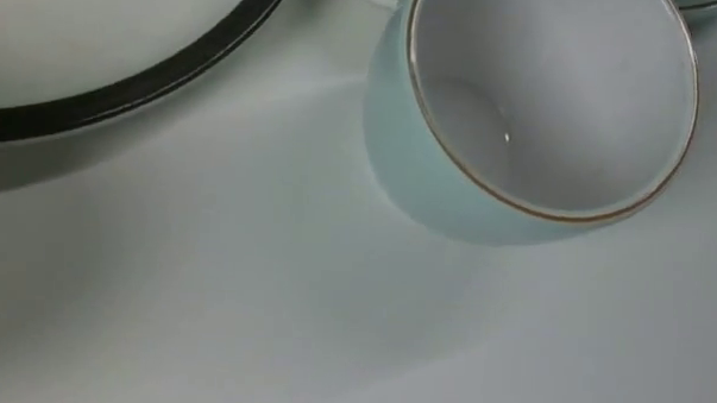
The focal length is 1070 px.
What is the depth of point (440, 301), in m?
0.295
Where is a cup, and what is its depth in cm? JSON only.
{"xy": [532, 92], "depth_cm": 30.5}
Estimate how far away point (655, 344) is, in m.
0.315
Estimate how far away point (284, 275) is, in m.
0.282
